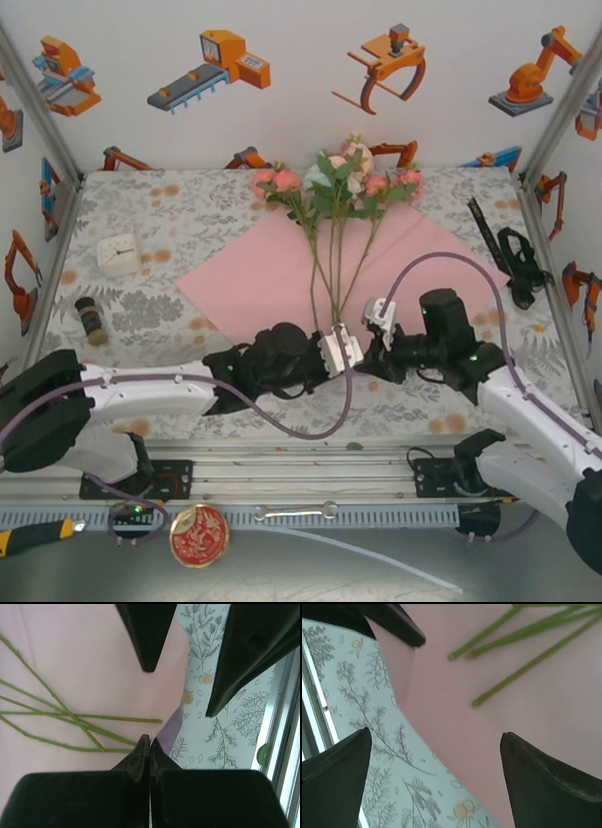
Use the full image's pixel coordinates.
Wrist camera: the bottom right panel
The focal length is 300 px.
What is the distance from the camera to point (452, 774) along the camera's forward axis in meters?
0.246

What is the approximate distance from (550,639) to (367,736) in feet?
0.582

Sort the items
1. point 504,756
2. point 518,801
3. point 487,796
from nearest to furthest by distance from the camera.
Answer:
point 518,801 < point 504,756 < point 487,796

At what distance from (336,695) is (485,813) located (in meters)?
0.162

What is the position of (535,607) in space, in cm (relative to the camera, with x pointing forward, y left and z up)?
(24.8, -7.1, 9.1)

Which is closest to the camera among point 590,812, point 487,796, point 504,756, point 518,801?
point 590,812

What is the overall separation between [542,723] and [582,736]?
0.104ft

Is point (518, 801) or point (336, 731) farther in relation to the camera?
point (336, 731)

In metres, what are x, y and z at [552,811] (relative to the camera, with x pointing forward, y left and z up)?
(0.084, -0.028, -0.026)

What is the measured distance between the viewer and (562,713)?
0.241 metres

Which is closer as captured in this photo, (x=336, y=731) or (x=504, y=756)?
(x=504, y=756)

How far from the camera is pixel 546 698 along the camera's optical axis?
243 millimetres

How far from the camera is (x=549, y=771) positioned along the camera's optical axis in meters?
0.094

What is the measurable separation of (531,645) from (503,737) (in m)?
0.131

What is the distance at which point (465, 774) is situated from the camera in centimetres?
24.5

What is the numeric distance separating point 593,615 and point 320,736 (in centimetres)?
25.5

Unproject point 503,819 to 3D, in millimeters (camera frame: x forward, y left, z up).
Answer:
(240, -41, -82)

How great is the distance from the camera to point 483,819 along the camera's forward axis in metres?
0.242

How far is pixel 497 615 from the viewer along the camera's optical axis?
0.251 m

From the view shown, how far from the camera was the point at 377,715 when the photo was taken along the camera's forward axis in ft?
0.835

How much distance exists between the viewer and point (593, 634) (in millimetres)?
243

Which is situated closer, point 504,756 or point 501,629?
point 504,756

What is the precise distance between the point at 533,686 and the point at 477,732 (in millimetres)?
60
